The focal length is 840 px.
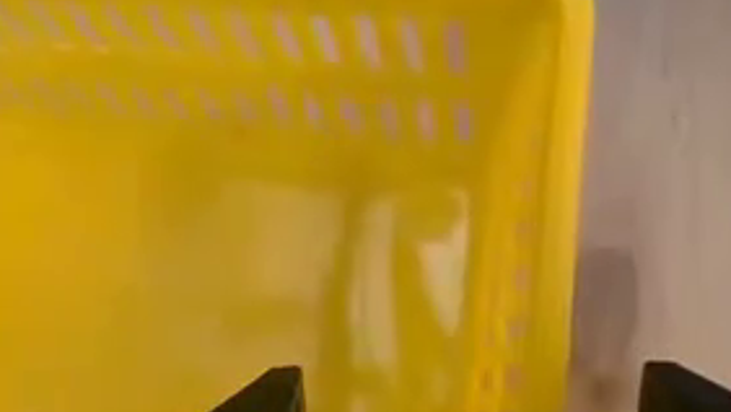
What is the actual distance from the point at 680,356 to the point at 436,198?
55mm

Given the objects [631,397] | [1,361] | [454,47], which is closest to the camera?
[454,47]

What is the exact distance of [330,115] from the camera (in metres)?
0.16

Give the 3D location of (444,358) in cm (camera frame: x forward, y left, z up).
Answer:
(16.0, -1.5, -2.9)

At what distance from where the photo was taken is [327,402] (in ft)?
0.53

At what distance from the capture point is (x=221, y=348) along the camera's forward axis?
0.551ft

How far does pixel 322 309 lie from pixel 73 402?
54 mm

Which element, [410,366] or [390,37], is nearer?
[390,37]

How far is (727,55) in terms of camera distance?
16.7cm

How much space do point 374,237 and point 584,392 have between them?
0.05 m

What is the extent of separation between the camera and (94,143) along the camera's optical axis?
7.21 inches

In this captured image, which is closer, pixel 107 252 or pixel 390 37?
pixel 390 37

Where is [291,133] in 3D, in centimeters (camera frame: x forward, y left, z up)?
(16.6, 1.4, 1.4)

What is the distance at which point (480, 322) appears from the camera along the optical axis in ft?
0.51

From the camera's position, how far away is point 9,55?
0.16m

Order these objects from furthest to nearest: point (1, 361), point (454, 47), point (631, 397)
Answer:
point (1, 361) → point (631, 397) → point (454, 47)

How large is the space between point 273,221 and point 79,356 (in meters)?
0.05

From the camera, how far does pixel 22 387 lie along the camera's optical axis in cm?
17.3

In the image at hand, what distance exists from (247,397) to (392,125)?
0.244 feet

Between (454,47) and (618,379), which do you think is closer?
(454,47)

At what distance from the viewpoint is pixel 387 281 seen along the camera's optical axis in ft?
0.54

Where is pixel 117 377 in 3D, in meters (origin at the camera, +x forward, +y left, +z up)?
(0.170, 0.050, -0.035)
